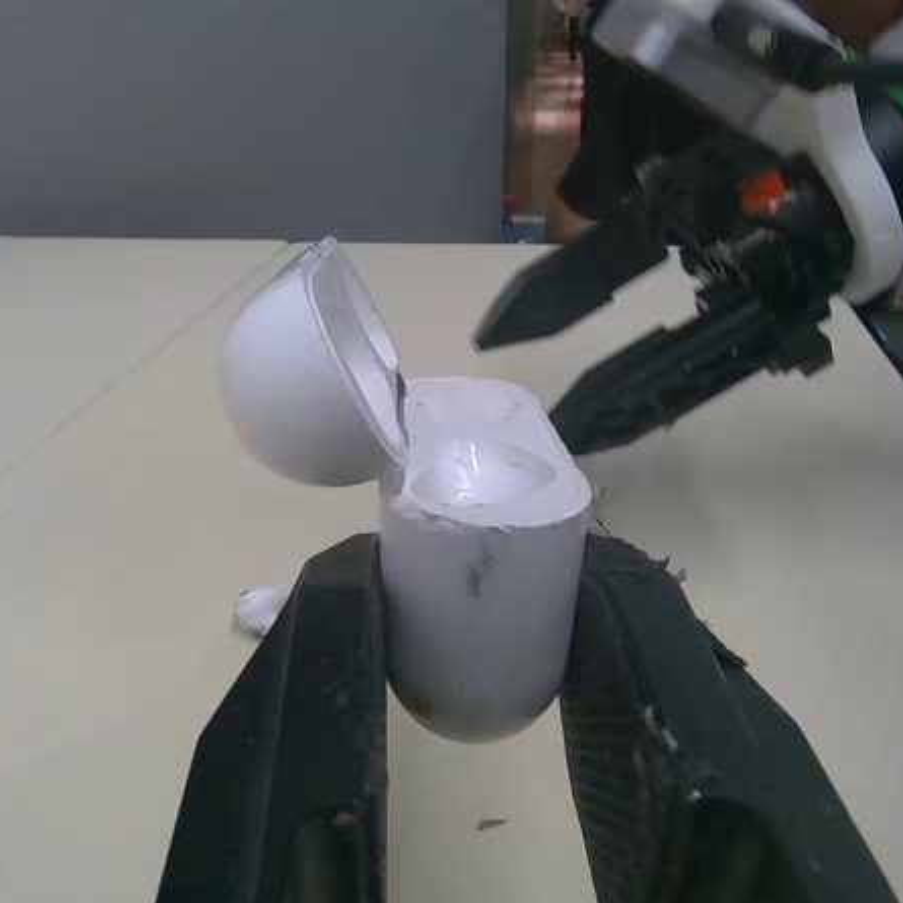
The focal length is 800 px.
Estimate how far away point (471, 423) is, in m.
0.086
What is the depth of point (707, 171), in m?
0.211
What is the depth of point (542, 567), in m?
0.073
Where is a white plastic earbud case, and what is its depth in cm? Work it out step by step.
Location: (485, 498)
Edges: (293, 262), (555, 692)
Size in pixels = √((555 - 293)² + (692 - 262)²) = 504 px
Real size ≈ 5.0 cm
Distance from the camera = focal length · real size / size in pixels = 800 · 5.0 / 504 = 7.9 cm
